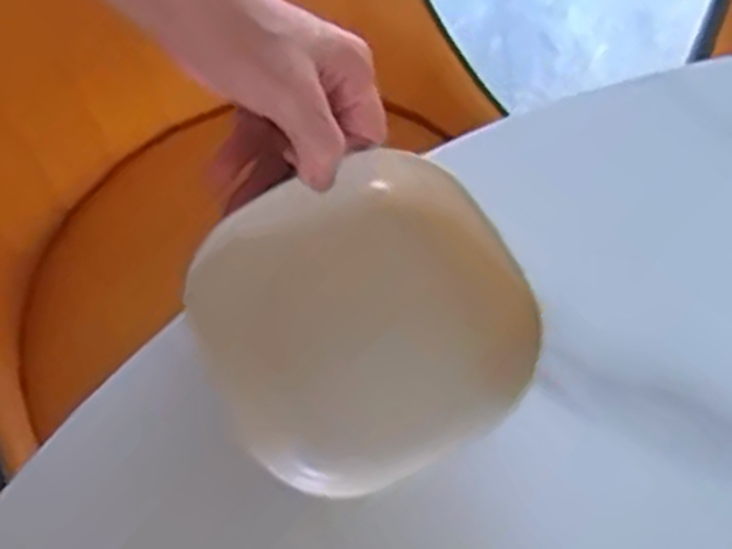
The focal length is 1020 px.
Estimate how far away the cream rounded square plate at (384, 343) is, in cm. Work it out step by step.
Edge pixels: (219, 396), (509, 250)
True size ~ 15.1 cm
Size in the image = sqrt((509 - 219)**2 + (396 - 250)**2) = 325 px
Depth = focal length * true size / size in the image = 1020 * 15.1 / 325 = 47.4 cm
